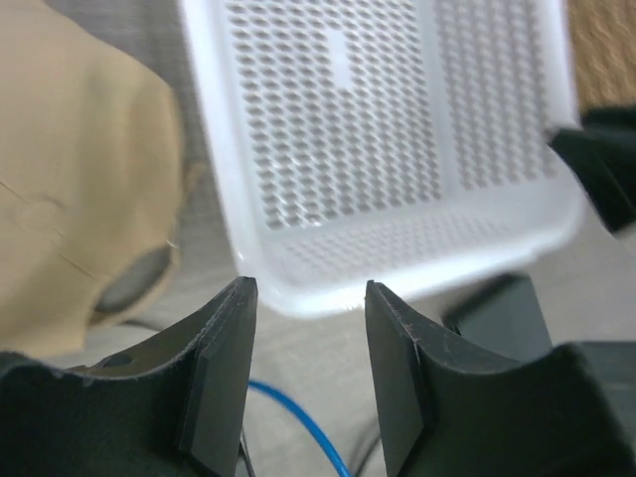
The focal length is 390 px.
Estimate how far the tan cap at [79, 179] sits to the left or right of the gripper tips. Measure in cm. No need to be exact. Left 10 centimeters.
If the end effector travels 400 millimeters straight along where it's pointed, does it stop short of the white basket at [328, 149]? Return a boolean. False
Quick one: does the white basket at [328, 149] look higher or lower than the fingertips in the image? Higher.
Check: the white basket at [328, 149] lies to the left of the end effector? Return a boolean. False
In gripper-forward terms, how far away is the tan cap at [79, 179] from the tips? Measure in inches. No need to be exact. 2 inches.
